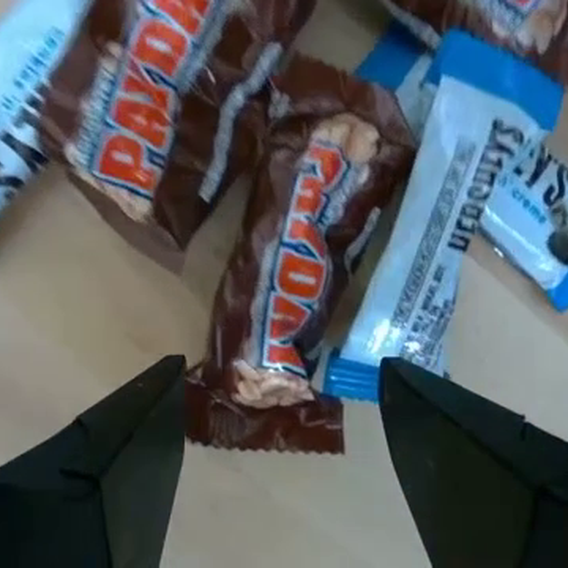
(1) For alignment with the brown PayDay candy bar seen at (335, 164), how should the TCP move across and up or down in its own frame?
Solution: 1.2 centimetres to the right, 4.2 centimetres up
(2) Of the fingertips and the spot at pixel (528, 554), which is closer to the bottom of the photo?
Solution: the spot at pixel (528, 554)
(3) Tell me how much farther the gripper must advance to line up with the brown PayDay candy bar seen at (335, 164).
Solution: 2.7 centimetres
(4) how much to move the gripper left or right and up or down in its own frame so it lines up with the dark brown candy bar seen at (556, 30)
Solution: 6.4 centimetres to the right, 7.2 centimetres up
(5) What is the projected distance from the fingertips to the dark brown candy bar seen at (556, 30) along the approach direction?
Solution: 3.6 centimetres
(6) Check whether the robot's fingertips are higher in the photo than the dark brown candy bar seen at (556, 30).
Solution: no
